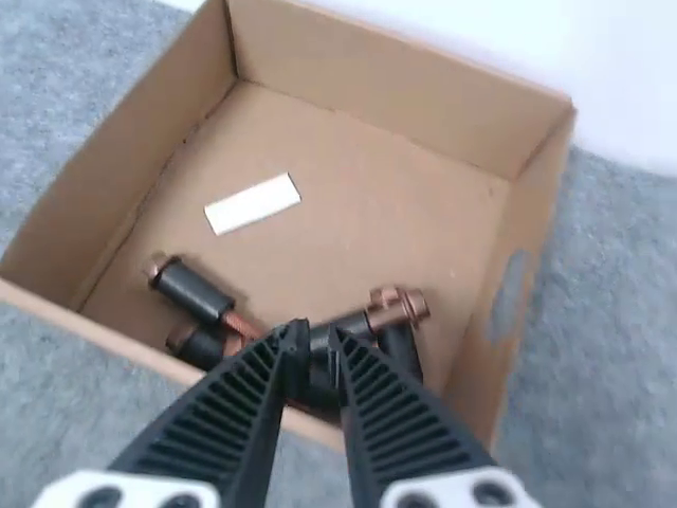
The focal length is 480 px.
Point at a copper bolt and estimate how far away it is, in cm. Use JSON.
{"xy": [191, 289], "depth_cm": 22.7}
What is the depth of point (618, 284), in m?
0.276
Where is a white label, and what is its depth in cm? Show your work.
Pixel: (252, 202)
Opposite edges: (209, 222), (295, 187)
Size in the image = sqrt((295 - 209)**2 + (222 - 187)**2) = 93 px
Real size ~ 5.2 cm
Distance = focal length * real size / size in the image = 480 * 5.2 / 93 = 26.8 cm
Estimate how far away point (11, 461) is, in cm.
20.9
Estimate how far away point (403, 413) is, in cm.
9.5
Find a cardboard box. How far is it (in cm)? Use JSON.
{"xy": [339, 86], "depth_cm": 28.3}
